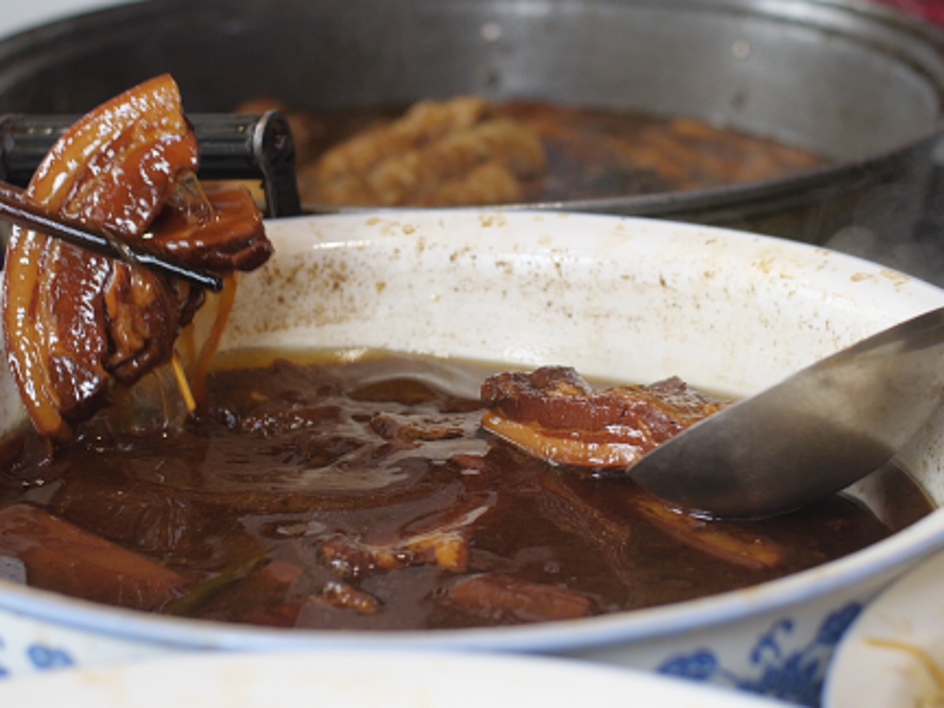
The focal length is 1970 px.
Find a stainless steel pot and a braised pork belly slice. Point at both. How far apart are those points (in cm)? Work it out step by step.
Stainless steel pot: pixel (543, 57), depth ~ 90.6 cm
Braised pork belly slice: pixel (99, 293), depth ~ 54.0 cm
Difference across the image ~ 16.4 cm
Depth difference = 90.6 - 54.0 = 36.6 cm
Distance = sqrt(difference across the image**2 + depth difference**2) = sqrt(16.4**2 + 36.6**2) = 40.1 cm
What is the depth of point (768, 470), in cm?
50.9
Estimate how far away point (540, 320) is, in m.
0.601
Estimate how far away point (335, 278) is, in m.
0.603
